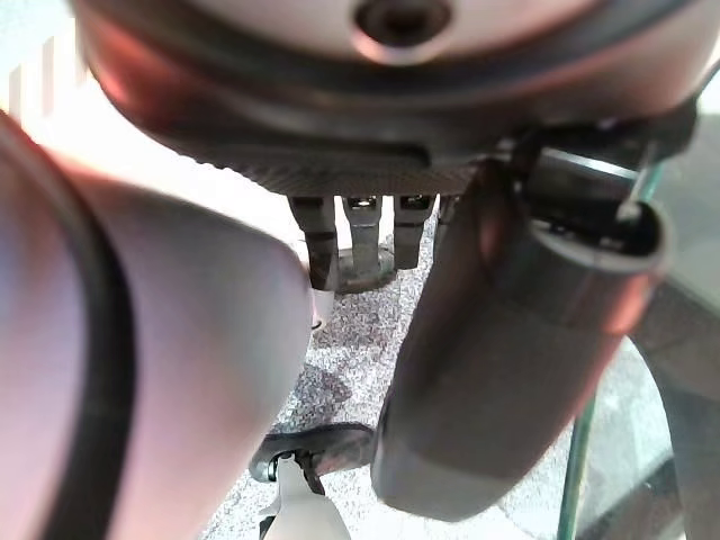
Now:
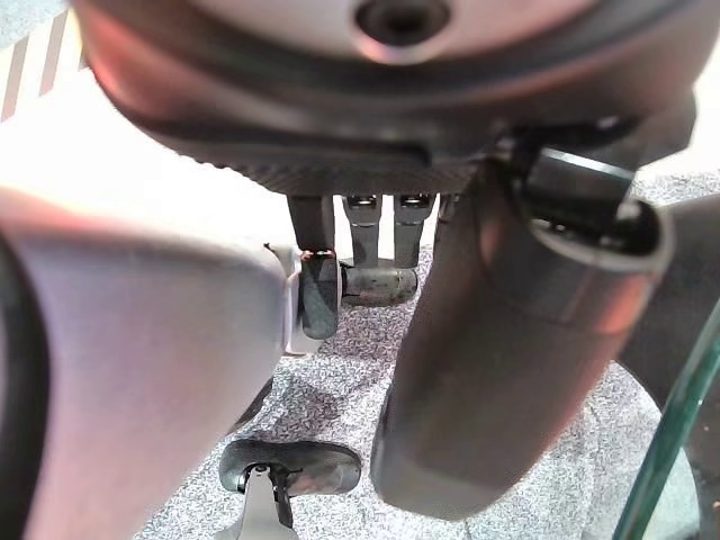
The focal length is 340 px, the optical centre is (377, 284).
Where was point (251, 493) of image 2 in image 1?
[282, 477]
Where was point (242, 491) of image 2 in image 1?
[273, 479]
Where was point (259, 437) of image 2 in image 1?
[279, 430]
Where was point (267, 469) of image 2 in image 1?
[292, 455]
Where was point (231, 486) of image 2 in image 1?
[262, 477]
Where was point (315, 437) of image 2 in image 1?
[330, 420]
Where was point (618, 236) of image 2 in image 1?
on the gripper
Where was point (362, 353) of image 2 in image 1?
[359, 337]
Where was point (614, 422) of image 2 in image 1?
hidden
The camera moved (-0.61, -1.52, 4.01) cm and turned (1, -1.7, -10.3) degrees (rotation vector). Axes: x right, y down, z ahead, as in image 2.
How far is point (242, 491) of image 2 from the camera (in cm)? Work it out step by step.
Match in image 1: (273, 479)
Lens distortion: small
With the camera's turn undone = (273, 479) rotated by (-1, 1.7, 10.3) degrees = (249, 464)
Parallax in y = 464 - 491 = -27 px
Pixels from centre = 464 - 284 = 180 px
Depth = (focal length × move down - pixels from centre × move ahead) / parallax = (340 × (-1.52) - 180 × 4.01) / (-27) = (-516.8 - 721.8) / (-27) = -1238.6 / (-27) = 45.9 cm
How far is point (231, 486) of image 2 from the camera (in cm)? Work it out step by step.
Match in image 1: (262, 477)
Lens distortion: small
With the camera's turn undone = (262, 477) rotated by (-1, 1.7, 10.3) degrees = (239, 460)
Parallax in y = 460 - 486 = -26 px
Pixels from centre = 460 - 284 = 176 px
Depth = (focal length × move down - pixels from centre × move ahead) / parallax = (340 × (-1.52) - 176 × 4.01) / (-26) = (-516.8 - 705.76) / (-26) = -1222.56 / (-26) = 47.0 cm
